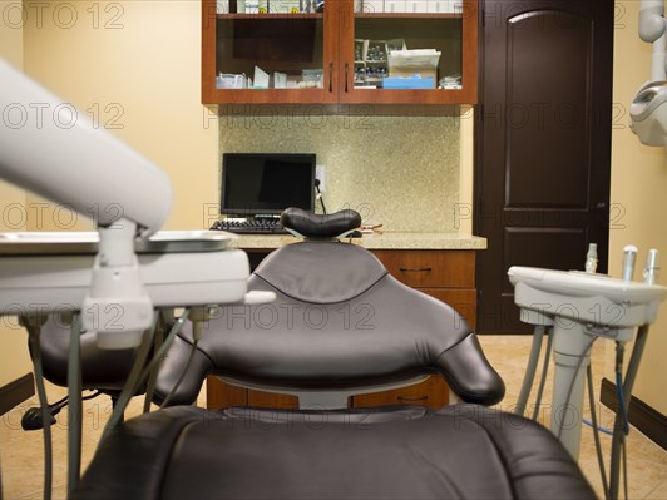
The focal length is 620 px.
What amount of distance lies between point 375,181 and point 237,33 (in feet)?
3.04

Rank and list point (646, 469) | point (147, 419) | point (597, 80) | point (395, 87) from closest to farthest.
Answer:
1. point (147, 419)
2. point (646, 469)
3. point (395, 87)
4. point (597, 80)

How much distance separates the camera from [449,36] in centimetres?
273

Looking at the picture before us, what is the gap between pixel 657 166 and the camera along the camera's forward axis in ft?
8.11

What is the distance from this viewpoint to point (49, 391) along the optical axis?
3.04 m

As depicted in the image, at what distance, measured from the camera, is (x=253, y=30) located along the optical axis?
9.13 feet

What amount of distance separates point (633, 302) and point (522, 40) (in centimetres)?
373

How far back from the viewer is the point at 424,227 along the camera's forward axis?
2992mm

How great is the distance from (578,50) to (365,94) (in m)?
2.34

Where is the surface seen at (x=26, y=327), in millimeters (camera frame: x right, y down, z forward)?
(-446, 113, 901)

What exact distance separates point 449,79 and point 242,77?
90 cm

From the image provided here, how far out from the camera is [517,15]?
14.0 ft

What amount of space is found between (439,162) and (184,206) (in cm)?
172

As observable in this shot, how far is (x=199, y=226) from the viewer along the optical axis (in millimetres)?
3943

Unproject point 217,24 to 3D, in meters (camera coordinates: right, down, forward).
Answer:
(-0.50, -0.98, 2.69)

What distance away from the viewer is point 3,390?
2.66 m

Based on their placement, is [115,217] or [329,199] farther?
[329,199]

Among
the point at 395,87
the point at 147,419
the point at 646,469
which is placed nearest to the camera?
the point at 147,419

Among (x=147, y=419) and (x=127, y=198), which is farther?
(x=147, y=419)

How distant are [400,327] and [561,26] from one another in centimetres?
360

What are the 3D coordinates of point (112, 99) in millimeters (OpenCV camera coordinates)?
(-1409, -958, 3948)

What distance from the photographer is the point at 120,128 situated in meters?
3.95

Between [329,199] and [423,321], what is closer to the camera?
[423,321]
